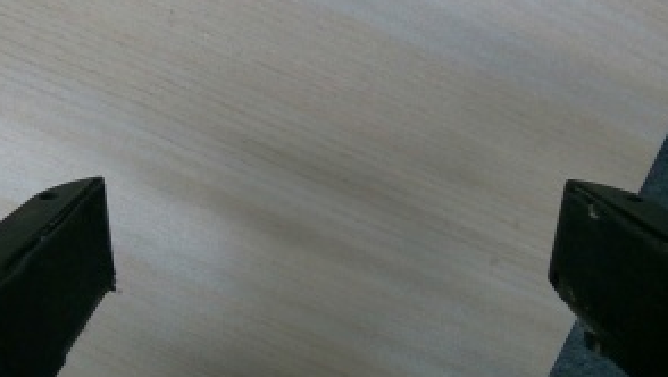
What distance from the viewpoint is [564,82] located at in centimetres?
13.6

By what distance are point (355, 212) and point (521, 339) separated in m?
0.059

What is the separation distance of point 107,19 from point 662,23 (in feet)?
0.482

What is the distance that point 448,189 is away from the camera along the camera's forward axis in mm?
138

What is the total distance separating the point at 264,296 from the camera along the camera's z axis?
0.139m

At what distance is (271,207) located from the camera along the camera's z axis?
136 mm

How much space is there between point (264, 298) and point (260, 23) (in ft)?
0.249

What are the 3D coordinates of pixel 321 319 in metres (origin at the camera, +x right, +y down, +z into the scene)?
(-0.004, 0.037, 0.141)

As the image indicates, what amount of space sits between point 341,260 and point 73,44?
9.4 centimetres

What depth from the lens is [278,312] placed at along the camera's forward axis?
5.52 inches

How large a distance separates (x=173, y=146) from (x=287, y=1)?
0.050 m

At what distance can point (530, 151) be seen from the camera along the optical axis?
0.138m

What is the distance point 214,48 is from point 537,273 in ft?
0.354

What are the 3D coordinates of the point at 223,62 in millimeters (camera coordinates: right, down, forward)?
(-30, -34, 129)

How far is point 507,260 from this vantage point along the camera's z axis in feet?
0.466

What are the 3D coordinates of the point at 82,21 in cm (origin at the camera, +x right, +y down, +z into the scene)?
(-6.8, -4.5, 12.5)

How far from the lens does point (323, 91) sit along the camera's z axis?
132mm

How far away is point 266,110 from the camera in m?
0.132
